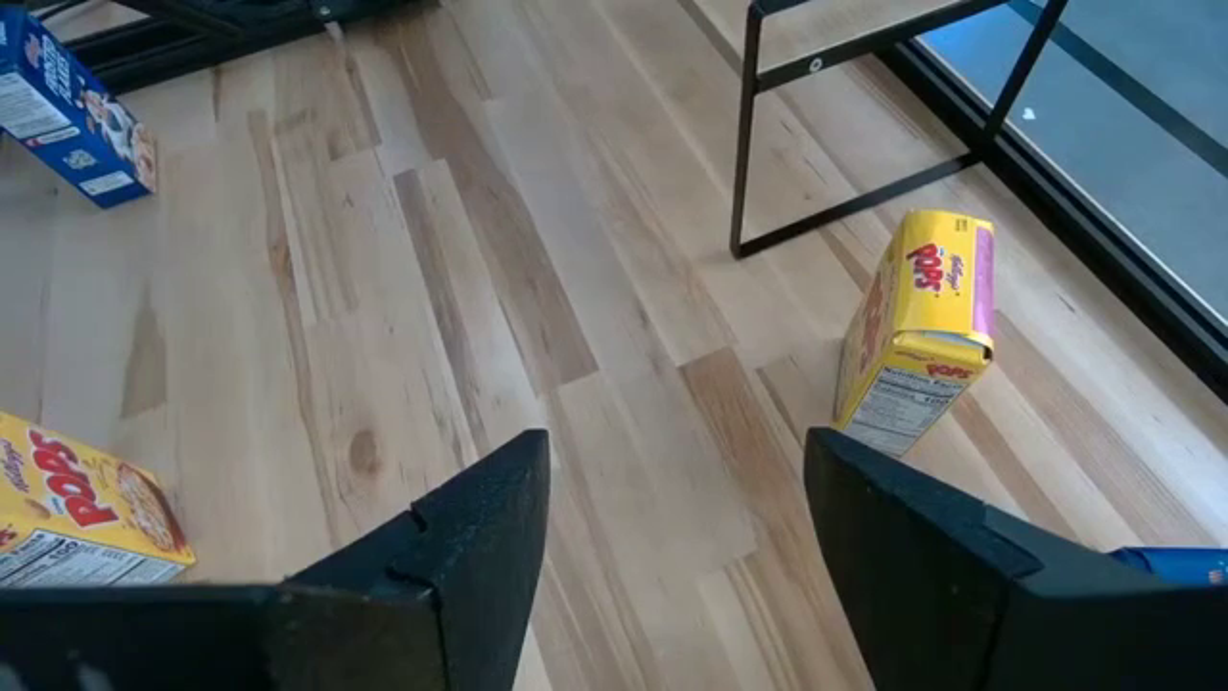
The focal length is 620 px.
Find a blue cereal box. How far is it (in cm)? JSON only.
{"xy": [62, 116], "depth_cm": 43.4}
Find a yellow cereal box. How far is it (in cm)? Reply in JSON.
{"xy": [918, 342], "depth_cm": 25.6}
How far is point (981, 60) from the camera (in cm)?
48.6
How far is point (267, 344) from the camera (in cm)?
42.7
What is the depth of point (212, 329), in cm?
43.7
